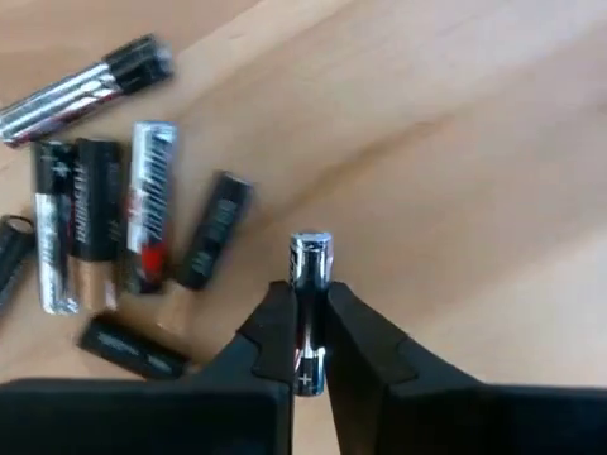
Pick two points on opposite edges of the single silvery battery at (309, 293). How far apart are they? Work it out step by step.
True size ≈ 4.0 cm
Edges: (306, 396), (312, 233)
Apparent size = √((312 - 306)² + (396 - 233)²) = 163 px
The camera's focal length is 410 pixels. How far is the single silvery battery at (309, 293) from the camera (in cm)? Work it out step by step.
Depth = focal length · true size / apparent size = 410 · 4.0 / 163 = 10.1 cm
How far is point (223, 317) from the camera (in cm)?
11.9
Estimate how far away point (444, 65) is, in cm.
10.4
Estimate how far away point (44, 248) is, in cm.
10.7
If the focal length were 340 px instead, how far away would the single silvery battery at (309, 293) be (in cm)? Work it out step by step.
Depth = focal length · true size / apparent size = 340 · 4.0 / 163 = 8.3 cm
